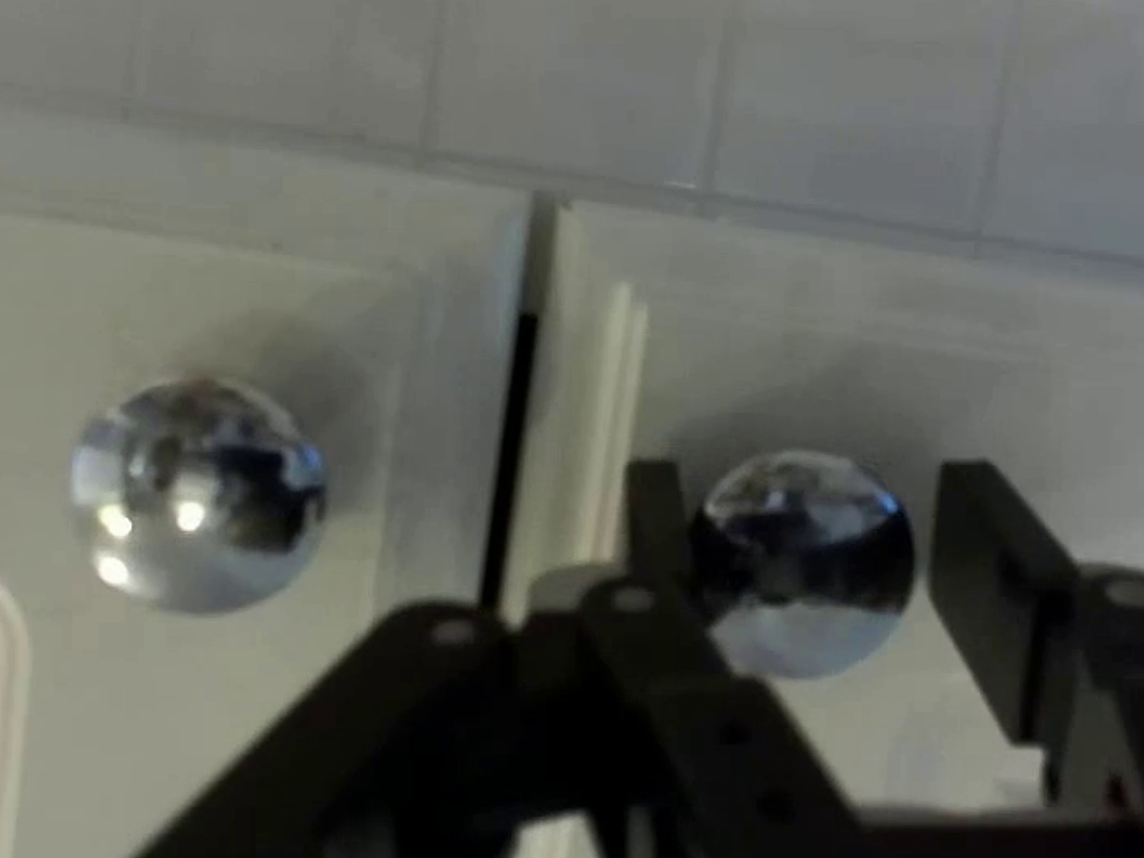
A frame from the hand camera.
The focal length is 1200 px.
Side to side, the width of the knob located at (199, 475) is about 3.2 cm.
The knob located at (199, 475) lies at roughly 15.1 cm from the camera.
